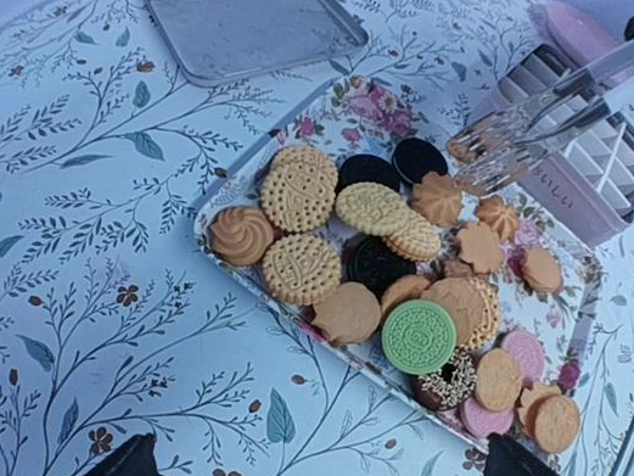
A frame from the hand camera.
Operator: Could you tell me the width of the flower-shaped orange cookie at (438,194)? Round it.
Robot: 4 centimetres
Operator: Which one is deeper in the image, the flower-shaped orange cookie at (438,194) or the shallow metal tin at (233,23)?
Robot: The shallow metal tin
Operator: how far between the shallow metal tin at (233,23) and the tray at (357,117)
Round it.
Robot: 16 centimetres
